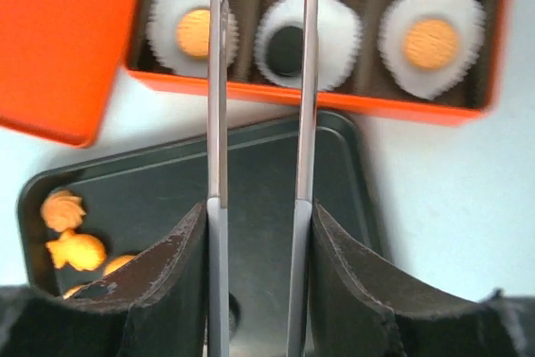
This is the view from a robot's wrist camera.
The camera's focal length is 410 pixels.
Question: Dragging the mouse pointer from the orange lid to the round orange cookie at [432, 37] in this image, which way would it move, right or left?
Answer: right

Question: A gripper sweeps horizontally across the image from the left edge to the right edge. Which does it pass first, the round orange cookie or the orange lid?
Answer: the orange lid

